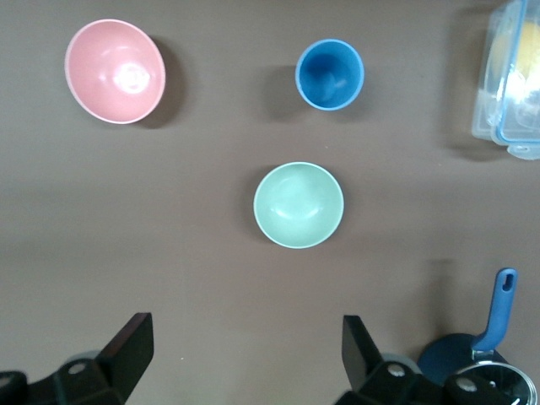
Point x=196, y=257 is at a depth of 571 millimeters.
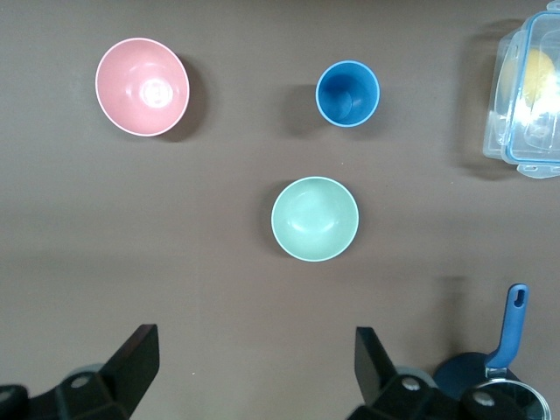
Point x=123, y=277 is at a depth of 598 millimeters.
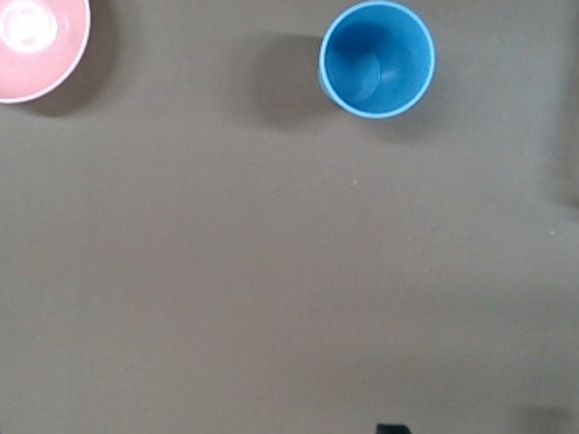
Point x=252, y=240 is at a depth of 577 millimeters.
